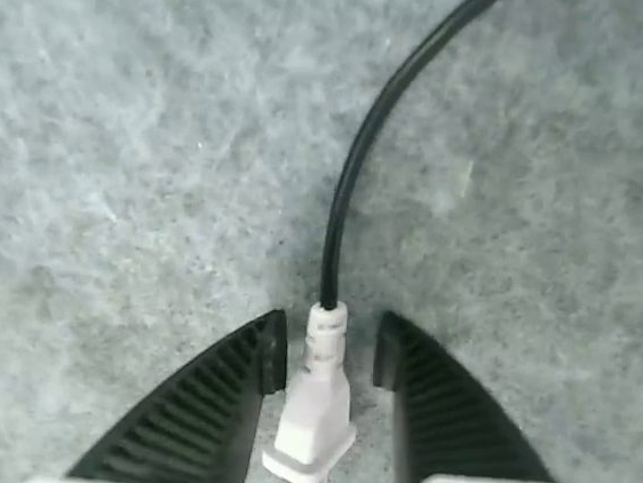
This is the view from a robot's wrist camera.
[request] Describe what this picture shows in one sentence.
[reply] A white connector on the end of a black cable lies on a mottled grey surface, between the two dark ribbed fingers of a gripper.
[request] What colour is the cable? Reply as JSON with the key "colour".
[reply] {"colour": "black"}
[request] At what distance from the camera does the surface at (542, 264) appear (cm)?
[reply] 11.5
[request] The spot at (315, 412) is how far from the camera (cm)?
[reply] 11.4
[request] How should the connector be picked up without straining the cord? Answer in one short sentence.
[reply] Grip it by its hard body rather than pulling on the cord.
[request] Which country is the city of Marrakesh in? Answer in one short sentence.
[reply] Marrakesh is in Morocco.
